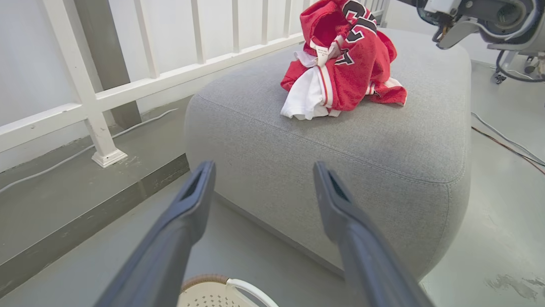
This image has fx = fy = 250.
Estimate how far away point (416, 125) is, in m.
0.38
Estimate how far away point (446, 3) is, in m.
0.21
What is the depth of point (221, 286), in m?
0.38
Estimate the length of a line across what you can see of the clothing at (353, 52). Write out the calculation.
Actual span ~ 17.2 cm
Edge pixels: (291, 62), (393, 46)
Span in pixels = sqrt((393 - 291)**2 + (62 - 46)**2) = 103 px
